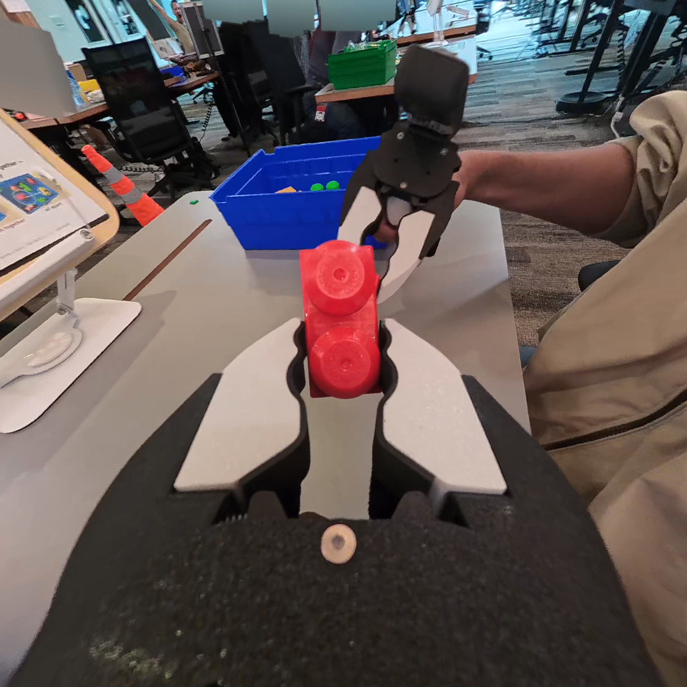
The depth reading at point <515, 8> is 4.9 meters.
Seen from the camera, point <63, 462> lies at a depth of 0.3 meters.
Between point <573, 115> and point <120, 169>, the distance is 4.9 meters.
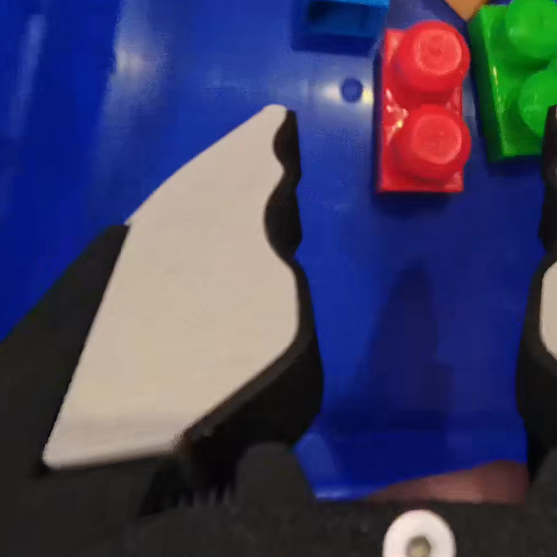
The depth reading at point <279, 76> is 0.2 meters.
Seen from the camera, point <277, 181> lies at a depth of 0.1 meters.
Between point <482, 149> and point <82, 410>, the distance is 0.2 meters.
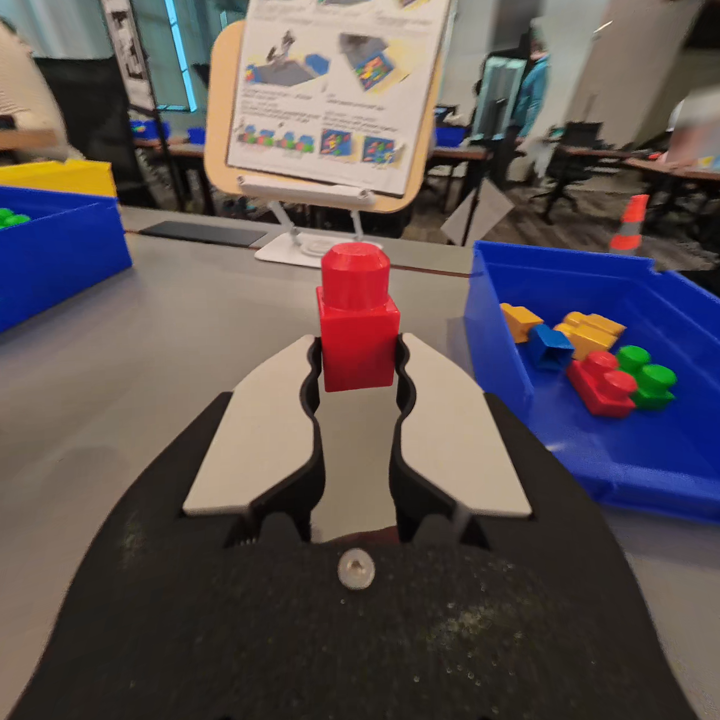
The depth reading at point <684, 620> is 0.2 meters.
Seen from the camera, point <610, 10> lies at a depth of 4.5 meters.
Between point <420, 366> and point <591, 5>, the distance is 7.4 meters.
